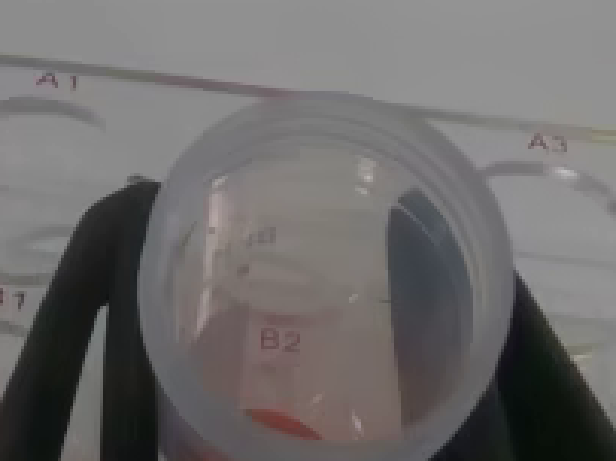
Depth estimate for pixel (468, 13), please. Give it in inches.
10.2 in
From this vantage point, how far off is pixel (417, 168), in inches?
3.9 in
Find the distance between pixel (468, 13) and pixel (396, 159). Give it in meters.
0.171 m
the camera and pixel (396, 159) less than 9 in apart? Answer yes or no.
yes
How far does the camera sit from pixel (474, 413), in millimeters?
90 mm
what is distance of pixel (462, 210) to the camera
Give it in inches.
3.8 in
